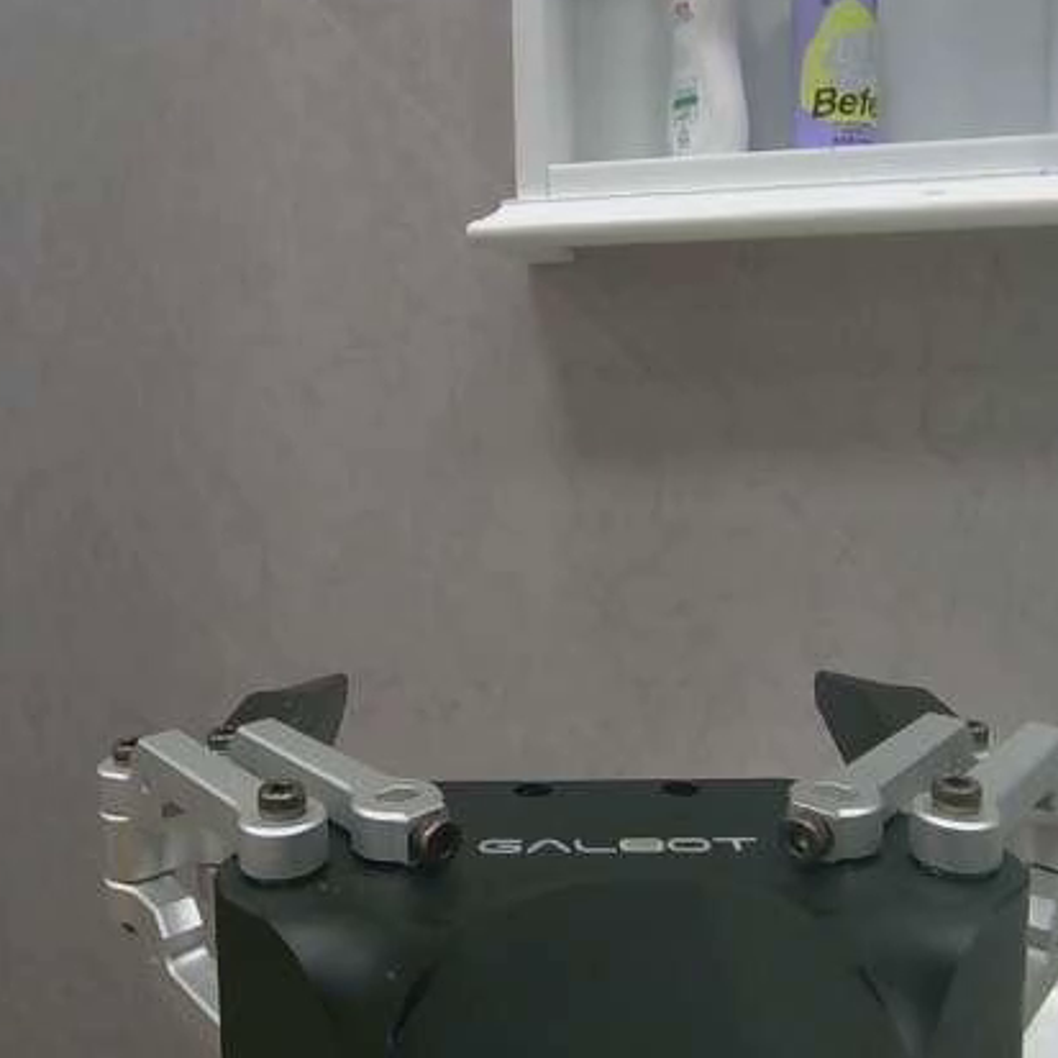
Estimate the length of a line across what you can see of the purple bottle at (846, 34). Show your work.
Real span ≈ 4.0 cm
Edge pixels: (795, 34), (874, 34)
Span in the image = 874 - 795 = 79 px
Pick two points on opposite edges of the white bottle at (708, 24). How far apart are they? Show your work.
Real span ≈ 3.6 cm
Edge pixels: (669, 24), (736, 24)
Span in the image = 736 - 669 = 67 px
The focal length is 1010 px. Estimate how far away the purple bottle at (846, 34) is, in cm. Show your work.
Depth = focal length * real span / span in the image = 1010 * 4.0 / 79 = 51.1 cm
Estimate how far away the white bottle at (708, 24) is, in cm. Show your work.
Depth = focal length * real span / span in the image = 1010 * 3.6 / 67 = 54.3 cm
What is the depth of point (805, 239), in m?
0.585
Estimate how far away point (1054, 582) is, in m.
0.577
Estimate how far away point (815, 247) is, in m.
0.584
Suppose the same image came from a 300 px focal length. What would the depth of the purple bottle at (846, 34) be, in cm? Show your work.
Depth = focal length * real span / span in the image = 300 * 4.0 / 79 = 15.2 cm
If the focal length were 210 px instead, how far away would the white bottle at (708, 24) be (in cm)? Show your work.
Depth = focal length * real span / span in the image = 210 * 3.6 / 67 = 11.3 cm
